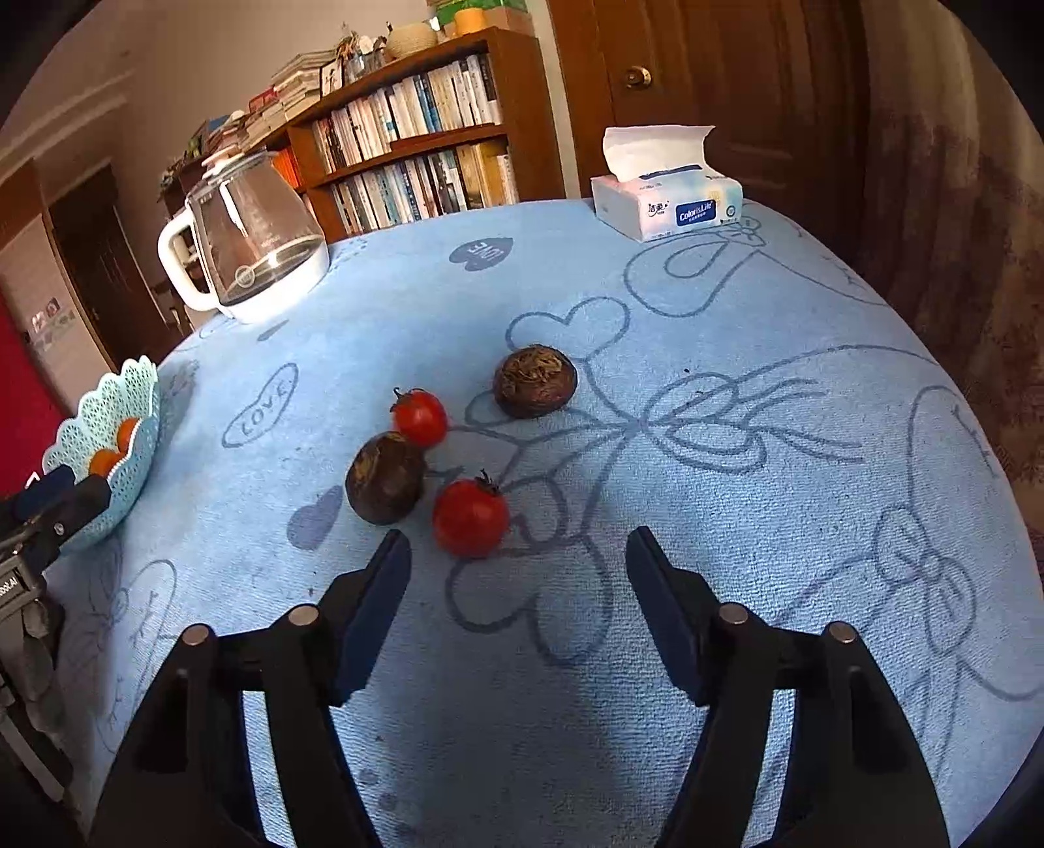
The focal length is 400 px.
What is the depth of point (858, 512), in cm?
12.3
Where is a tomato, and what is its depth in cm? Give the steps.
Location: (469, 516)
Edges: (456, 481), (483, 556)
Span in pixels = sqrt((483 - 456)^2 + (556 - 481)^2) = 80 px
Real span ≈ 3.0 cm
Depth = focal length * real span / span in pixels = 400 * 3.0 / 80 = 15.0 cm
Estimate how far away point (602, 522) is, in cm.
14.9
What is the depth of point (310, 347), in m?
0.288
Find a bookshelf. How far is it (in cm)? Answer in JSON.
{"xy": [523, 139], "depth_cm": 81.3}
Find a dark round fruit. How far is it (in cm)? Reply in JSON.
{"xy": [385, 472], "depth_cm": 15.4}
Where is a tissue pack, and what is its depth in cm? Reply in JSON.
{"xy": [661, 190], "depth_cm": 28.7}
